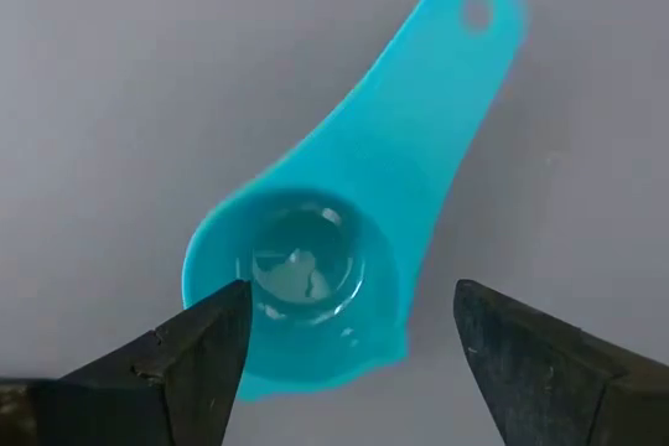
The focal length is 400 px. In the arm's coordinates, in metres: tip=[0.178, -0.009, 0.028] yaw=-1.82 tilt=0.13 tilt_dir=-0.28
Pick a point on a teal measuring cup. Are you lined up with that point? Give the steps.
Teal measuring cup: pixel (319, 233)
Spot straight below the gripper: (351, 281)
Gap right in the picture ≈ -0.010 m
Gap up in the picture ≈ 0.014 m
Picture right, in the arm's axes = (cos(yaw), sin(yaw)) = (cos(-1.82), sin(-1.82)) = (-0.247, -0.969)
Picture up, in the arm's axes = (-sin(yaw), cos(yaw)) = (0.969, -0.247)
Move = gap right · picture right + gap up · picture up = -0.010 · (-0.247, -0.969) + 0.014 · (0.969, -0.247) = (0.016, 0.006) m
New position = tip + move = (0.178, -0.009) + (0.016, 0.006) = (0.194, -0.003) m
Length of the move = √(0.016² + 0.006²) = 0.017 m
Lined up (within 0.02 m)? 0.017 < 0.02, so yes
